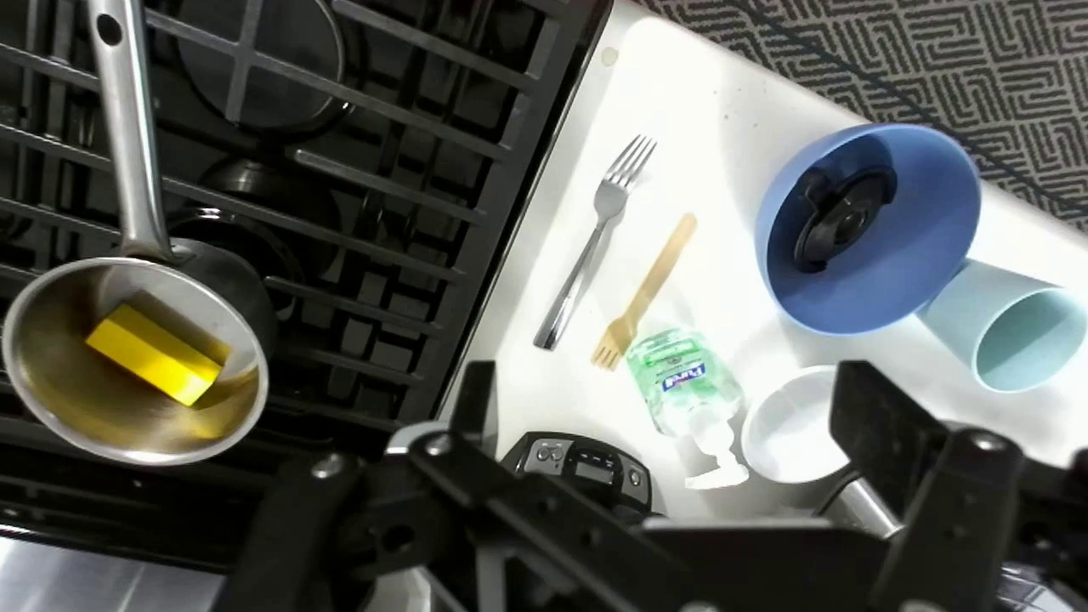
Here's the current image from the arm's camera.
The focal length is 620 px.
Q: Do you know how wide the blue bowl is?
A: Roughly 18.2 cm
